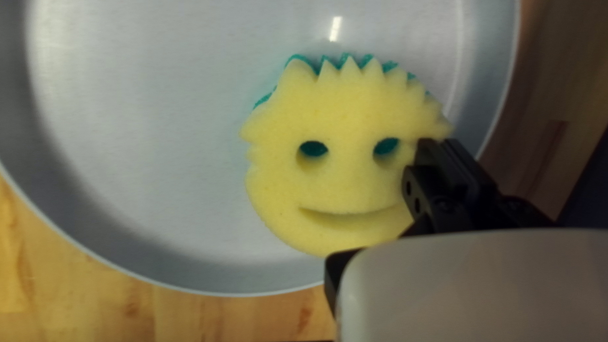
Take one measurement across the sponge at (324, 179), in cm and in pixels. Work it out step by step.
Real size: about 9.6 cm
Edge pixels: (295, 248), (376, 59)
Size in pixels = sqrt((376 - 295)^2 + (248 - 59)^2) = 206 px
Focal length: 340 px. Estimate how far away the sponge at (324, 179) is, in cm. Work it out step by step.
Distance = focal length * real size / size in pixels = 340 * 9.6 / 206 = 15.8 cm
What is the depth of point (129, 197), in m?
0.192
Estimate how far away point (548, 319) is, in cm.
6.0
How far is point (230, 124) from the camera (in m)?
0.183
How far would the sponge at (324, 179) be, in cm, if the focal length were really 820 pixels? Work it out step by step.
Distance = focal length * real size / size in pixels = 820 * 9.6 / 206 = 38.2 cm
